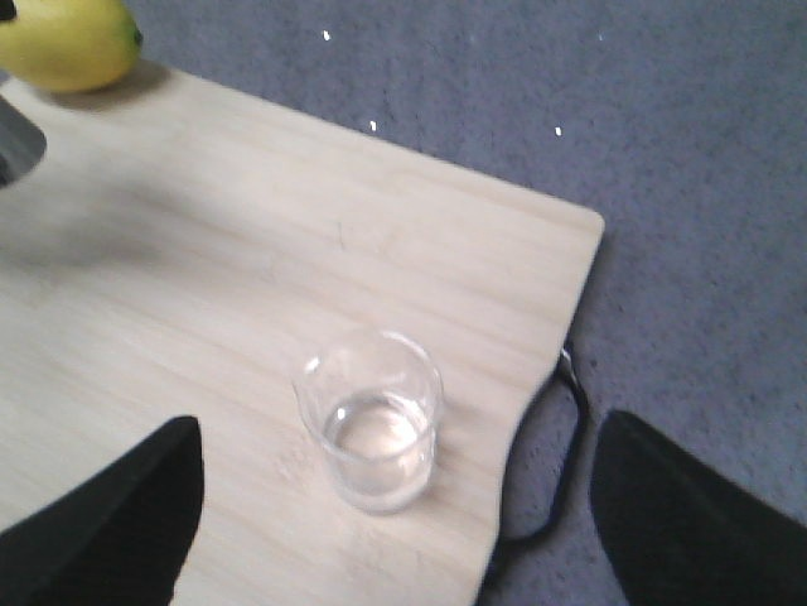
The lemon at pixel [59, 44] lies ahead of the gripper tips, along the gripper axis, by 0.275 meters.
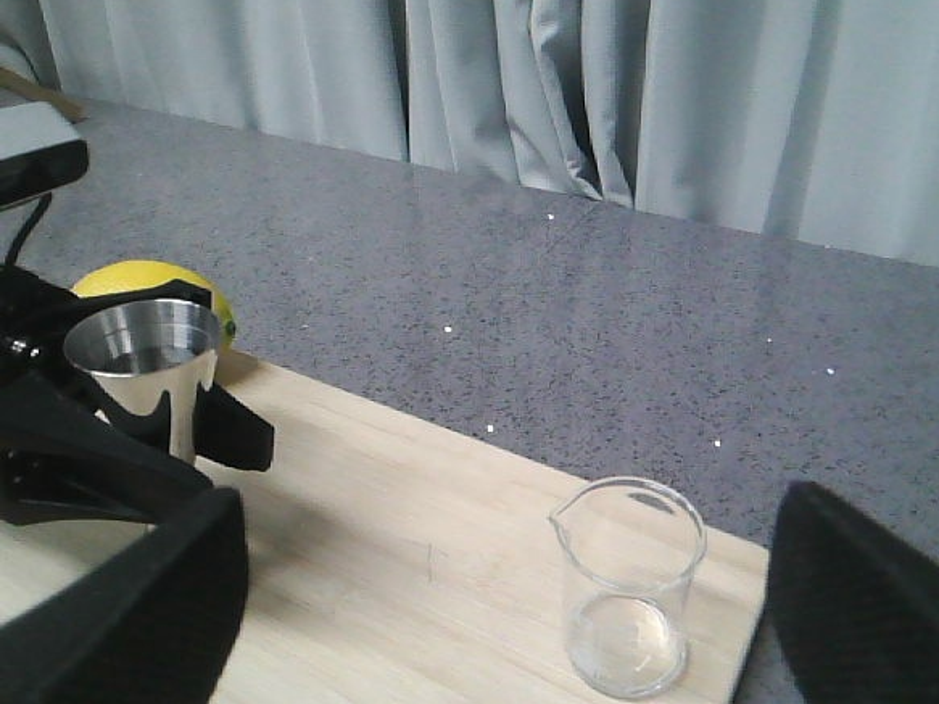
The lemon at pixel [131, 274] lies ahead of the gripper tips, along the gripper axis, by 0.293 meters.
